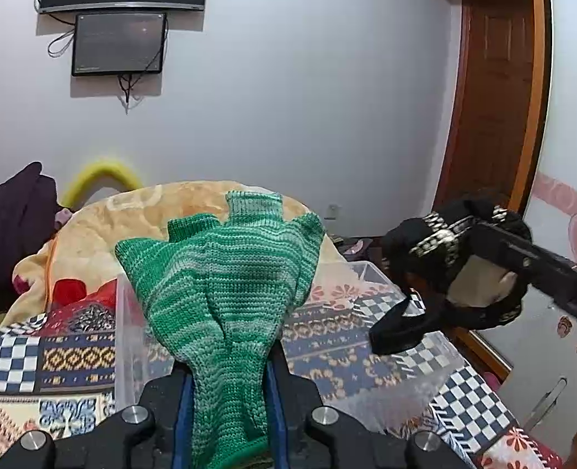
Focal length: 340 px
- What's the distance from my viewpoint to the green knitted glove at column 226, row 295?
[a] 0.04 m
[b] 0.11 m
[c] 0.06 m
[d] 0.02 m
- b
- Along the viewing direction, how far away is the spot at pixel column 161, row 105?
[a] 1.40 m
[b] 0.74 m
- a
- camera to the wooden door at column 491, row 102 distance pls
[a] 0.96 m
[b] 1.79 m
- b
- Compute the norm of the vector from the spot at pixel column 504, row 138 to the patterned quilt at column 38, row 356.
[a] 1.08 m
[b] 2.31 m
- b
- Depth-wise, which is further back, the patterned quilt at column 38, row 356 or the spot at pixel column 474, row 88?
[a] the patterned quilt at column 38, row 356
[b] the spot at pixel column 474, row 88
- b
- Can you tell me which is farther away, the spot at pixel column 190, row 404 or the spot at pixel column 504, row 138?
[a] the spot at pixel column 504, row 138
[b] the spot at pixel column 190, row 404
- a
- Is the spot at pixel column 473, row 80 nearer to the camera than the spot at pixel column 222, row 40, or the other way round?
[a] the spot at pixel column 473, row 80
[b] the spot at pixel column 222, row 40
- b
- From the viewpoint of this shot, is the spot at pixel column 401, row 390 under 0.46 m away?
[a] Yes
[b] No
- a
